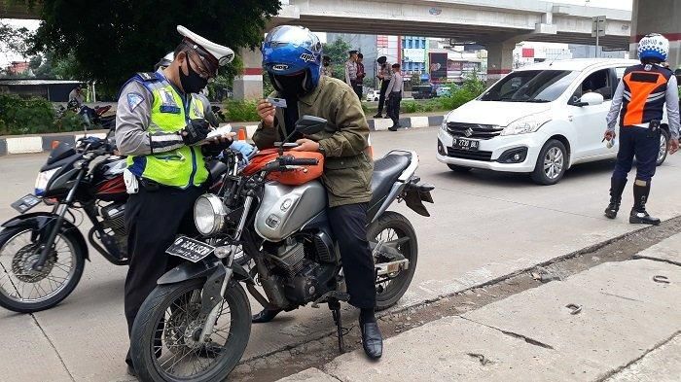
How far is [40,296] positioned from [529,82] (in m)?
7.33

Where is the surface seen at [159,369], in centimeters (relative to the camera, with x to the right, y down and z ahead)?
(-83, 82, 289)

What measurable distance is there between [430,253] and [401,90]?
11.0 m

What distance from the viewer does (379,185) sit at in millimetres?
3754

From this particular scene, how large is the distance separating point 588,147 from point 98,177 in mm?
7021

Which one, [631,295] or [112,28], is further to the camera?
[112,28]

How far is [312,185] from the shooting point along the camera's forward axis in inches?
129

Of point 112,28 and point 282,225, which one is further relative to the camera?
point 112,28

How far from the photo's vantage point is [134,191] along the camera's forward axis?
312cm

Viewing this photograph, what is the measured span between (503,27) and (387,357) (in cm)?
4109

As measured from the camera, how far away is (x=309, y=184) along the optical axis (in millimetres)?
3266

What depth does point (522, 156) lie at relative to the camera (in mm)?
8164

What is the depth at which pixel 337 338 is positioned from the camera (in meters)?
3.83

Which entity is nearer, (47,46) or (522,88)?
(522,88)

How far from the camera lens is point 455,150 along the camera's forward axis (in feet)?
28.5

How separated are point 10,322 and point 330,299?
6.98ft

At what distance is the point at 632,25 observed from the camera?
24.2 meters

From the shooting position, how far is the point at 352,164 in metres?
3.44

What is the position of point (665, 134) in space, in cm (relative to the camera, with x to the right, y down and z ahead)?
(499, -86, 962)

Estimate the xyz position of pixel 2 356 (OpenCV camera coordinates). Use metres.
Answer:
(-1.91, 0.93, 3.54)

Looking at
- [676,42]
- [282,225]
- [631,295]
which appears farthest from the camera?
[676,42]

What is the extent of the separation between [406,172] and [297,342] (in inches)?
49.4

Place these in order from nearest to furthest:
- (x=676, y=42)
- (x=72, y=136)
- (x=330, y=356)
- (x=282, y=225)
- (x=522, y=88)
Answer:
(x=282, y=225), (x=330, y=356), (x=522, y=88), (x=72, y=136), (x=676, y=42)
